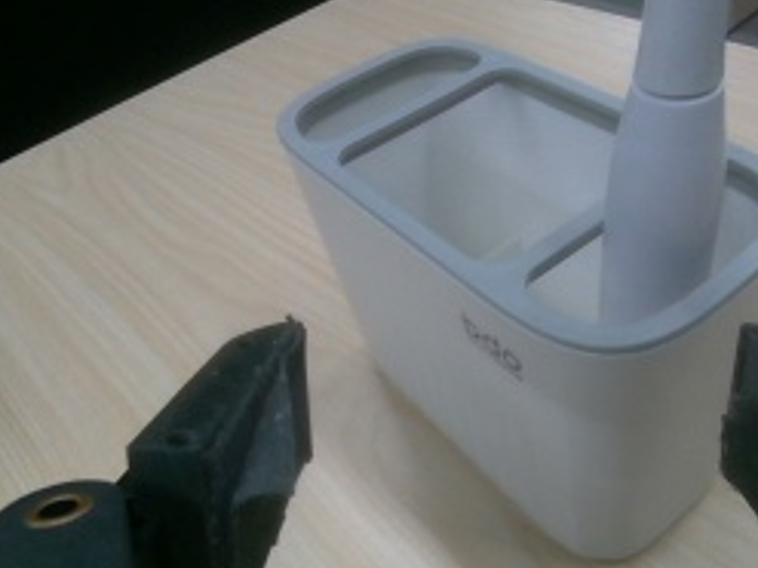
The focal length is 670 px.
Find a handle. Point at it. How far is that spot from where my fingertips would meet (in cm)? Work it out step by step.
Where the fingertips would meet: at (508, 357), depth ~ 11.2 cm
Handle: at (670, 148), depth ~ 12.0 cm
Ahead = object depth - fingertip depth = 12.0 - 11.2 = 0.8 cm
Right of the fingertips ~ 3.0 cm
Down from the fingertips ~ -3.7 cm
Distance = sqrt(ahead**2 + right**2 + down**2) = sqrt(0.8**2 + 3.0**2 + (-3.7)**2) = 4.8 cm
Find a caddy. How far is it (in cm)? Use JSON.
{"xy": [529, 351], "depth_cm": 14.1}
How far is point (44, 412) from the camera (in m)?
0.291
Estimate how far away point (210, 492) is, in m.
0.066
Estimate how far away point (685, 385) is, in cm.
14.7
